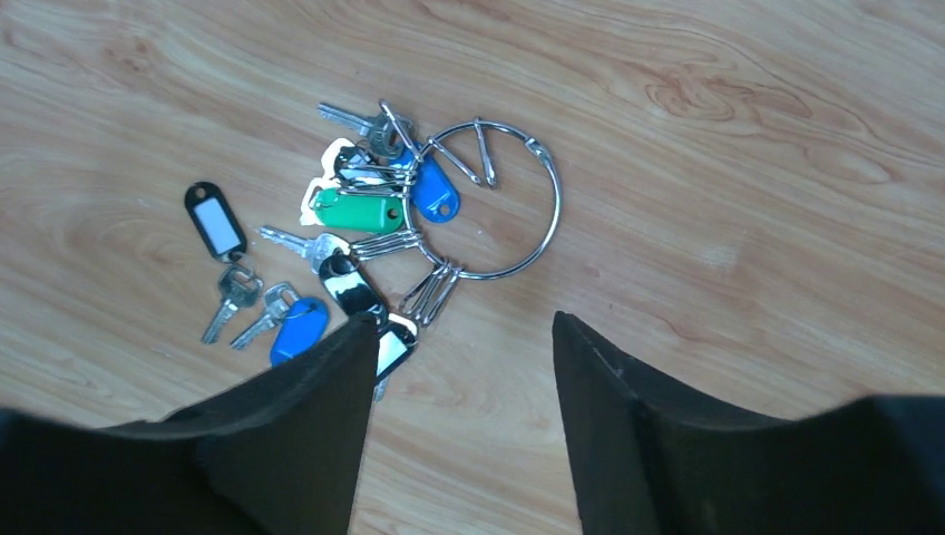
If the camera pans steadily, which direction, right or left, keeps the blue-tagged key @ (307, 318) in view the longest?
Left.

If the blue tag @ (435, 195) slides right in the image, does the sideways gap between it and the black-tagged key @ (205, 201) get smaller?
No.

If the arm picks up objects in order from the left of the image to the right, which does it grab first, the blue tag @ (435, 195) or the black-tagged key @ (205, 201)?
The black-tagged key.

